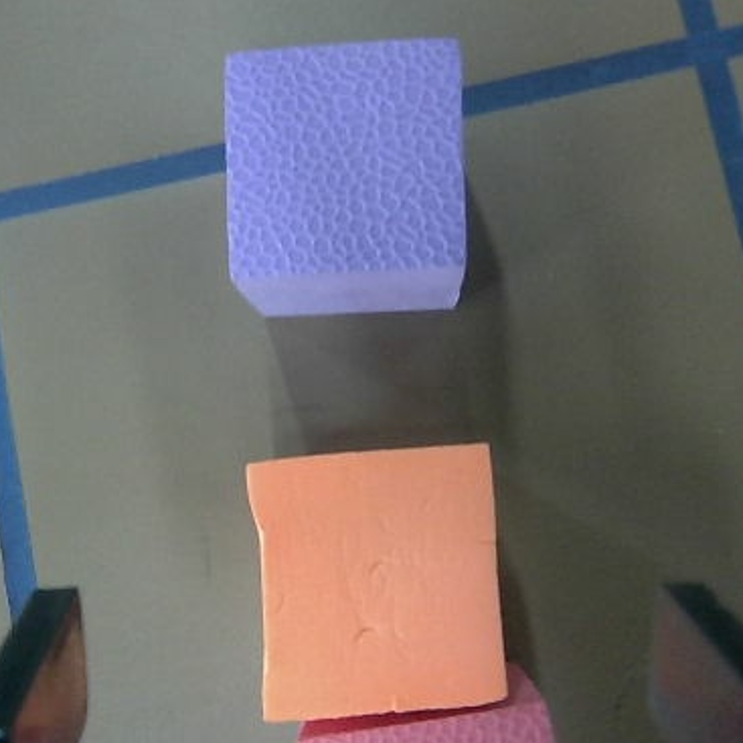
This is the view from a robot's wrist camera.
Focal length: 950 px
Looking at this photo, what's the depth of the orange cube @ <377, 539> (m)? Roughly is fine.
0.22 m
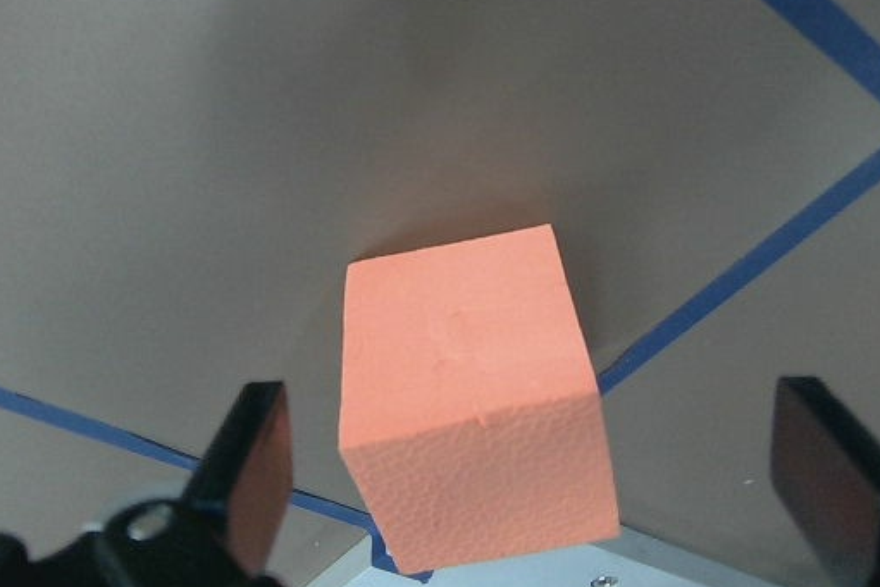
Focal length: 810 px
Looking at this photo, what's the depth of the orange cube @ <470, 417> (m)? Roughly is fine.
0.18 m
